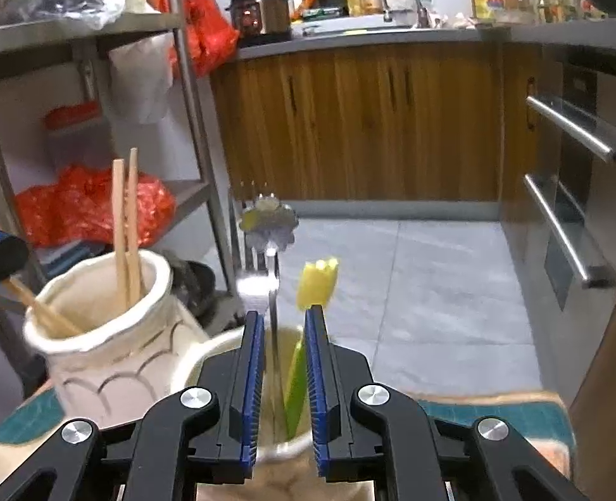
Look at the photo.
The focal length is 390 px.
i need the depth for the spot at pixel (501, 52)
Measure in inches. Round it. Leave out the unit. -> 46
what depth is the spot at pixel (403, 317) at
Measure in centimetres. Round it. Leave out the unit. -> 113
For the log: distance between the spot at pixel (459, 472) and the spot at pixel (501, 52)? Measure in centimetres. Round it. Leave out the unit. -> 151
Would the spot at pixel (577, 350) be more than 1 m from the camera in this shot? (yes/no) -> No
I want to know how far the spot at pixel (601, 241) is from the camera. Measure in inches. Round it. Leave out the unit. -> 21
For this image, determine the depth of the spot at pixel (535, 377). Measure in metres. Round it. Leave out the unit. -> 0.83
